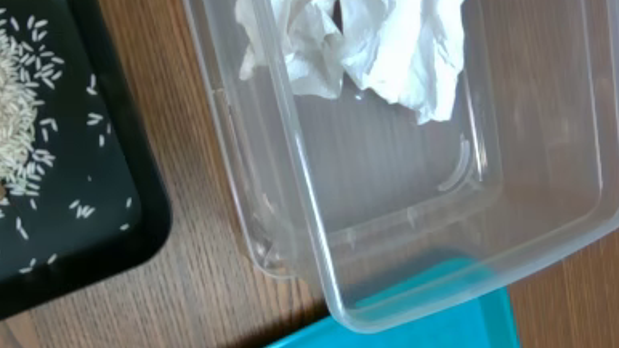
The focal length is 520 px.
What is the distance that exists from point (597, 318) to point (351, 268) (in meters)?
0.242

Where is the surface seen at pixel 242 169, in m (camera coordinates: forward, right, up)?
(0.307, -0.040, 0.003)

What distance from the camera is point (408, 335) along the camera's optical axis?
0.364 m

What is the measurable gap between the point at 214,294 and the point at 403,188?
0.141 m

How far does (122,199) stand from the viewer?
0.912 ft

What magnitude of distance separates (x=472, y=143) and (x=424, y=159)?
0.131 feet

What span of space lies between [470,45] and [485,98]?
1.43 inches

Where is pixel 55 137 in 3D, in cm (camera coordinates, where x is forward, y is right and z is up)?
(26.1, -13.2, 1.9)

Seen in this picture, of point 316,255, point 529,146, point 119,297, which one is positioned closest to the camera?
point 316,255

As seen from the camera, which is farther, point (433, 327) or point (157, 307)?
point (433, 327)

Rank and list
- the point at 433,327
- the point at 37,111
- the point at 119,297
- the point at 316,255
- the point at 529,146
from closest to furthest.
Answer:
1. the point at 316,255
2. the point at 37,111
3. the point at 119,297
4. the point at 529,146
5. the point at 433,327

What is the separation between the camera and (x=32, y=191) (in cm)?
25.6

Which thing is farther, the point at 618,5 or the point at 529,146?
the point at 529,146

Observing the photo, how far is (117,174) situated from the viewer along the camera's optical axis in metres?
0.276

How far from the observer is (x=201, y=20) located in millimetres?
290

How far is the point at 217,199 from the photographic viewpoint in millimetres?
302

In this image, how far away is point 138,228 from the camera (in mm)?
282

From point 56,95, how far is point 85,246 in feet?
0.265

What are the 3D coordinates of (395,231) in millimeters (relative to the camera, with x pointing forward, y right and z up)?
(350, 56, -39)

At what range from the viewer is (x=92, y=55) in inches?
10.51

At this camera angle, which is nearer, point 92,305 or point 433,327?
point 92,305

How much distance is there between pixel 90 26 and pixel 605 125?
0.901 ft

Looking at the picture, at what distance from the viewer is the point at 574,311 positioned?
0.436 meters
